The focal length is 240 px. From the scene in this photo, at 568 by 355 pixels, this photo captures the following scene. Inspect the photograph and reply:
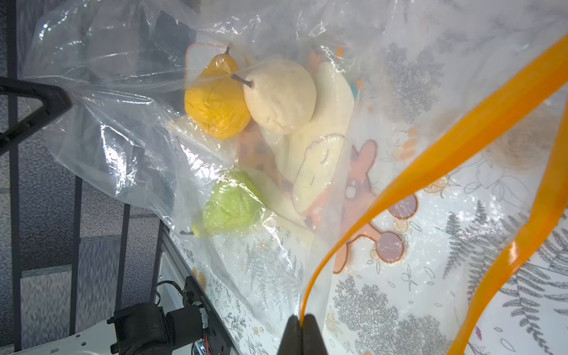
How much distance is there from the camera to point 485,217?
162mm

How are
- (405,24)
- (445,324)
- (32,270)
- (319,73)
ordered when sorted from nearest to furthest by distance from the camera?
(445,324) < (405,24) < (319,73) < (32,270)

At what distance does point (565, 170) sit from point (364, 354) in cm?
20.8

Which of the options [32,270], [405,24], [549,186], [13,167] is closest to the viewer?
[549,186]

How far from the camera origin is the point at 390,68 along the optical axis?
22.3 centimetres

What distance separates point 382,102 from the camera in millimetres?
226

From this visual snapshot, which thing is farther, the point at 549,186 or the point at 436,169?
the point at 436,169

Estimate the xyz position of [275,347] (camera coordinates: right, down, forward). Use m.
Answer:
(-0.011, 0.217, 0.317)

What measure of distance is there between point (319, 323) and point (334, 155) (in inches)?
7.03

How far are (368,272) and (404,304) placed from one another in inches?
1.51

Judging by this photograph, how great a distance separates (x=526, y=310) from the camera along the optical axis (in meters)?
0.141

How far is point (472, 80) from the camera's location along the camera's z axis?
174 mm

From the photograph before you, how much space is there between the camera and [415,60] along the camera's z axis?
206 millimetres

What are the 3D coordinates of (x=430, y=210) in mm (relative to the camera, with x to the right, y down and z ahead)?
(121, 25, 188)

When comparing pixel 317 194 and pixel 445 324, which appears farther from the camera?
pixel 317 194

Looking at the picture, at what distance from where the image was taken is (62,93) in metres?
0.201

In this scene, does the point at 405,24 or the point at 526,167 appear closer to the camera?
the point at 526,167

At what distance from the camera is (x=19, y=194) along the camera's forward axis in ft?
1.657

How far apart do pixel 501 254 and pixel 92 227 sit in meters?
0.752

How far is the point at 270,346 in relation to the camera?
1.066 ft

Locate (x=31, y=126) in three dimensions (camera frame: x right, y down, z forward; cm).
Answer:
(-18.9, -3.5, 19.3)

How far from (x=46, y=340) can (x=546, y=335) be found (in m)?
0.914

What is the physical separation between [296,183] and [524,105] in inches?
7.67
